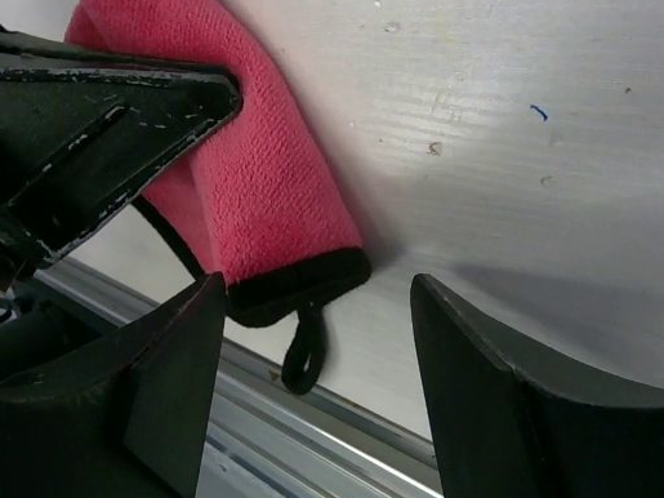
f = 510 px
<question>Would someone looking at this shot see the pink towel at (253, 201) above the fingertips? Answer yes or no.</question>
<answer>Yes</answer>
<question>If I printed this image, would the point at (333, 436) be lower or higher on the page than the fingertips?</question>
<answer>Lower</answer>
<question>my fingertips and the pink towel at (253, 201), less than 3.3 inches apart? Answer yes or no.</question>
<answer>Yes</answer>
